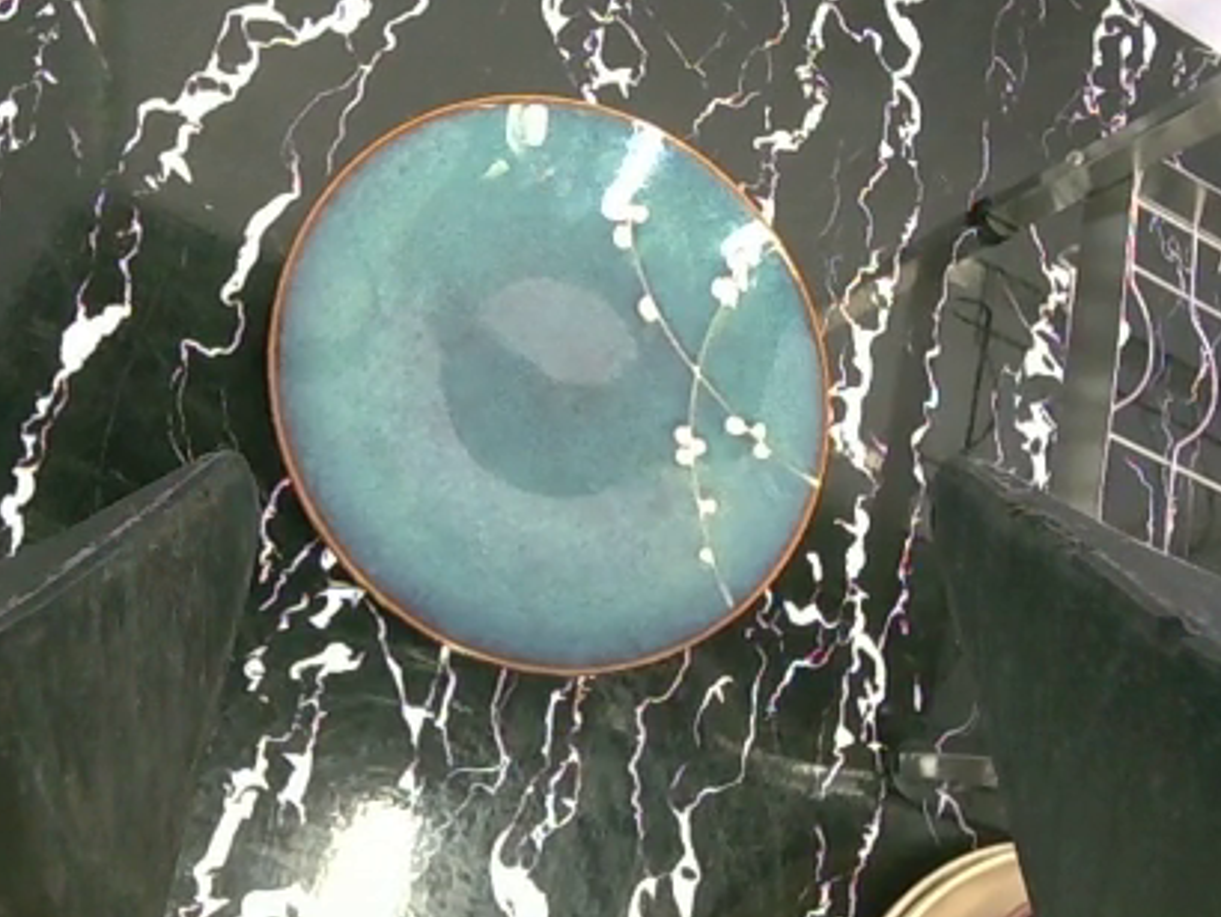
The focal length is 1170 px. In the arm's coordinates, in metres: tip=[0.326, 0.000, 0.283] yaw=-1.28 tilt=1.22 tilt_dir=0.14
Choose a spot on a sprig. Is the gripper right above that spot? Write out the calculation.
Sprig: pixel (689, 448)
Spot straight below the gripper: (297, 637)
Offset right in the picture ≈ 0.140 m
Offset up in the picture ≈ 0.076 m
Picture right, in the arm's axes = (cos(yaw), sin(yaw)) = (cos(-1.28), sin(-1.28)) = (0.287, -0.958)
Picture up, in the arm's axes = (-sin(yaw), cos(yaw)) = (0.958, 0.287)
Move = offset right × picture right + offset up × picture up = 0.140 × (0.287, -0.958) + 0.076 × (0.958, 0.287) = (0.113, -0.112) m
New position = tip + move = (0.326, 0.000) + (0.113, -0.112) = (0.439, -0.112) m
Length of the move = √(0.113² + (-0.112)²) = 0.159 m
Lined up (within 0.02 m)? 0.159 ≥ 0.02, so no
